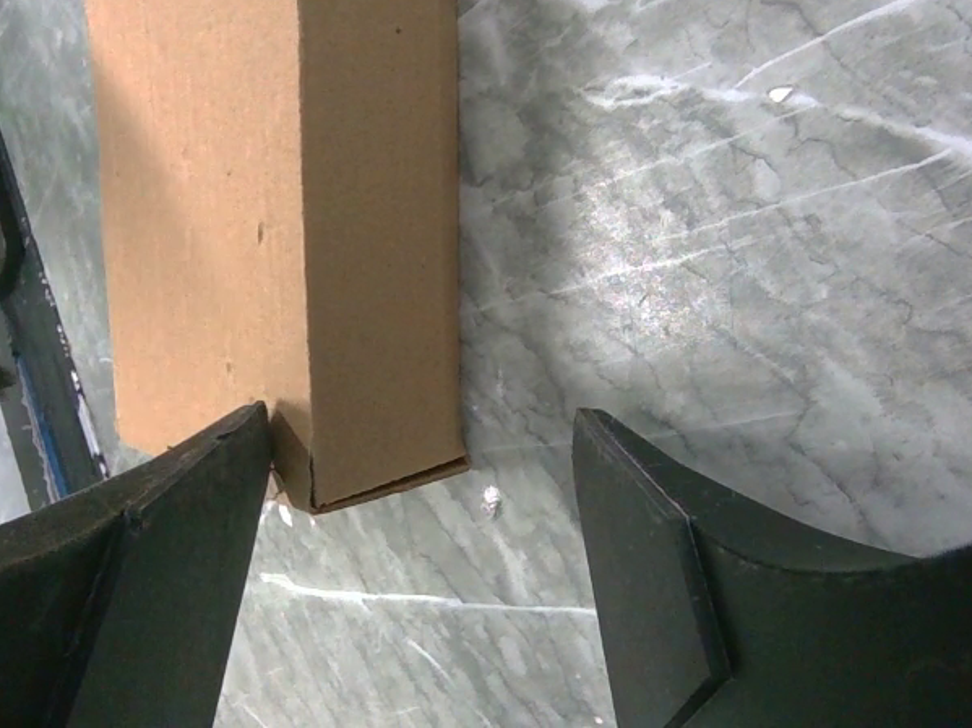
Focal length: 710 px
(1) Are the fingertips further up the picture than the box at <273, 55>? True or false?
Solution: False.
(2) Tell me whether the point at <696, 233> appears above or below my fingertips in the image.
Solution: The point at <696, 233> appears above the fingertips in the image.
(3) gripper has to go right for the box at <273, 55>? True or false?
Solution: False.
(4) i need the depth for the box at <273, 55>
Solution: The distance between the lens and the box at <273, 55> is 13.6 cm.
